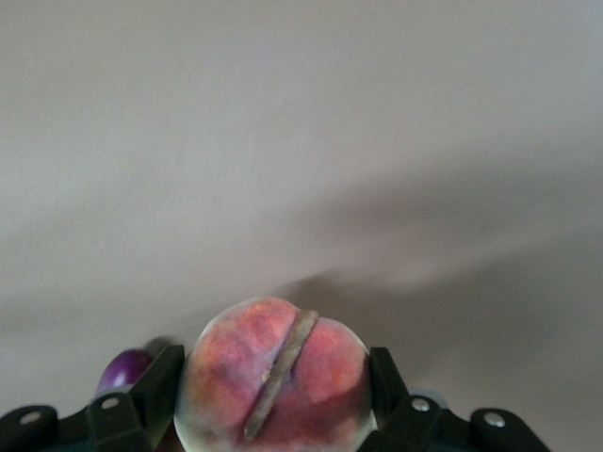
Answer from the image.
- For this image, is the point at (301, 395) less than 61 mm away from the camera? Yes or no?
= No
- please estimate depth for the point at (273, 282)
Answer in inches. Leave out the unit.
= 8.5
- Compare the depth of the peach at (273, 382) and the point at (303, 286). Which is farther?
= point at (303, 286)
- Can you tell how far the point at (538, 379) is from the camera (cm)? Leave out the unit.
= 20.3
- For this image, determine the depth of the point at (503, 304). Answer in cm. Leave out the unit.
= 20.0
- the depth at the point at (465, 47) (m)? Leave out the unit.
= 0.187
